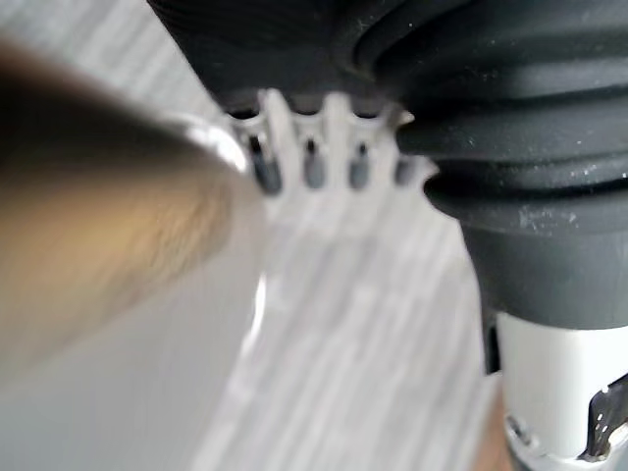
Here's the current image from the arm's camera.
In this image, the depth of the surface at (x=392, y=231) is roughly 68.9 cm.
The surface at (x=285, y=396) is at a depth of 60.4 cm.
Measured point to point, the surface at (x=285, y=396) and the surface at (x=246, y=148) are 58.5 cm apart.
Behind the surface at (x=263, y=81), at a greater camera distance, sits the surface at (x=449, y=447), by 69.3 cm.
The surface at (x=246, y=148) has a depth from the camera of 14.2 cm.
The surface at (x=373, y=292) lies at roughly 67.5 cm from the camera.
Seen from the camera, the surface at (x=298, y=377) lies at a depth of 61.4 cm.
